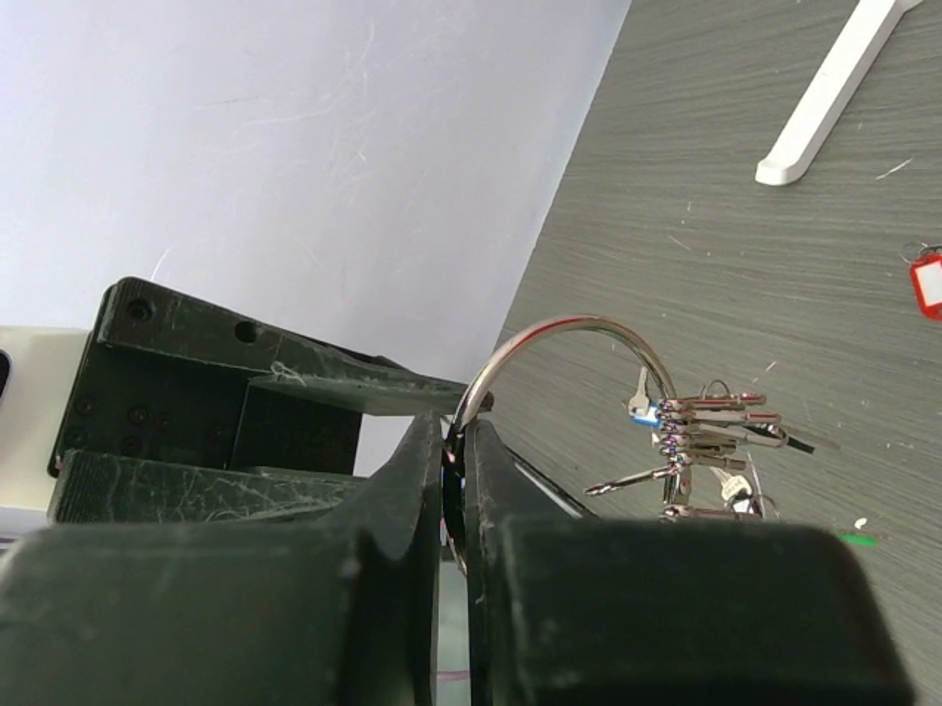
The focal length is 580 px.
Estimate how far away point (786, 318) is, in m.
0.480
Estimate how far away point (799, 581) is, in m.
0.032
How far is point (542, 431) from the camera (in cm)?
69.9
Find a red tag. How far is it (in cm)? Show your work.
Location: (928, 268)
Edge pixels: (925, 256), (925, 315)
Span in the image = 315 − 256 = 59 px
Real span ≈ 4.3 cm
Depth = focal length × real span / span in the image = 580 × 4.3 / 59 = 42.3 cm
